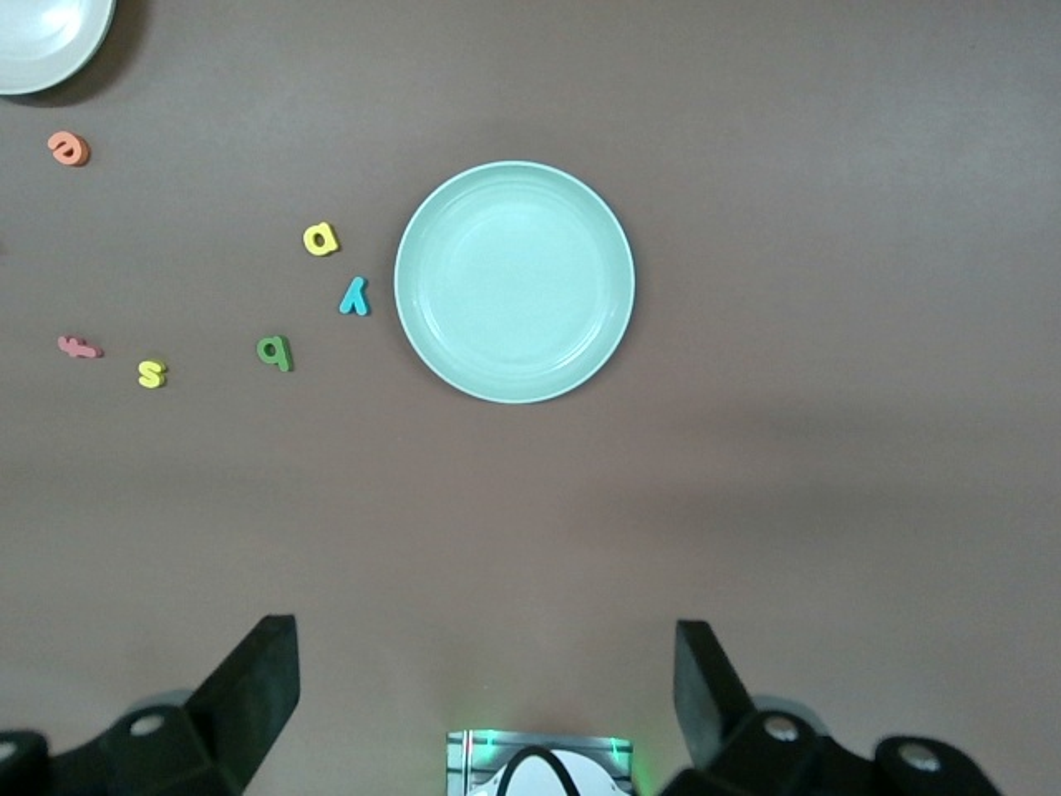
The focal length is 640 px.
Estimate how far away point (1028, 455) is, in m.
0.59
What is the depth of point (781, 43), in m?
0.51
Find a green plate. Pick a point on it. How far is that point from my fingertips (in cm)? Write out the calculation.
Where the fingertips would meet: pixel (492, 634), depth ≈ 16.4 cm
Green plate: pixel (516, 282), depth ≈ 55.2 cm
Forward = object depth − fingertip depth = 55.2 − 16.4 = 38.8 cm
Right of the fingertips ≈ -0.5 cm
Down from the fingertips ≈ -16.1 cm
Straight-line distance = √(forward² + right² + down²) = √(38.8² + (-0.5)² + (-16.1)²) = 42.0 cm
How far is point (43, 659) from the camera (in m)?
0.66
